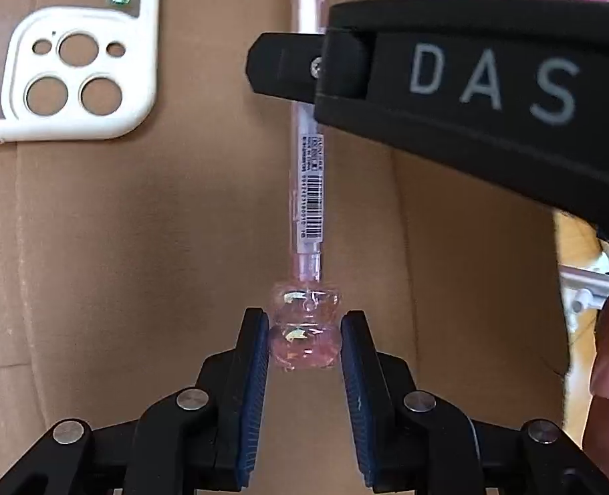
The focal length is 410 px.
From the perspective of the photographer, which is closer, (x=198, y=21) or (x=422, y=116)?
(x=422, y=116)

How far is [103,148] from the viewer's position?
144mm

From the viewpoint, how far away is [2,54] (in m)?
0.12

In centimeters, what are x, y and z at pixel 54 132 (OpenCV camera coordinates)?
(-9.2, -4.0, 12.7)

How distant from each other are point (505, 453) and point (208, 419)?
0.195 feet

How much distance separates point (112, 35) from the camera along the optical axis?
0.457ft

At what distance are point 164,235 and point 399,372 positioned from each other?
0.11 metres

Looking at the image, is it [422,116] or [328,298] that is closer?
[422,116]

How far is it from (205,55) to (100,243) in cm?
9.6

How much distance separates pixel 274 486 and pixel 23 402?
0.12 meters

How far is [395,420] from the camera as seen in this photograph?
0.08m

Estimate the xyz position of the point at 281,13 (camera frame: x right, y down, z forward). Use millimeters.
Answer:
(-12, -124, 195)

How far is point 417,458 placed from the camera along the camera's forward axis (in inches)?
2.72

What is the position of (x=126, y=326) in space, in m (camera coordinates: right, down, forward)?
(-0.068, 0.031, 0.146)

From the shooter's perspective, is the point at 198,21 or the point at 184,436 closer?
the point at 184,436

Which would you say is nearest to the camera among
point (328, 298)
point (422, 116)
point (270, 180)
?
point (422, 116)

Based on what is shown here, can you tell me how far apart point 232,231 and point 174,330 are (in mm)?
49

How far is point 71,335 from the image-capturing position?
0.13 metres

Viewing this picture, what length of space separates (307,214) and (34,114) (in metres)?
0.11

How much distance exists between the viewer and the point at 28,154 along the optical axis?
126mm

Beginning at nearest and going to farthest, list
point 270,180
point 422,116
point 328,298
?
point 422,116, point 328,298, point 270,180

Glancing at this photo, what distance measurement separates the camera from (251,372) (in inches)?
3.69

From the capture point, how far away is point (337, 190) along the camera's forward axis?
0.21m
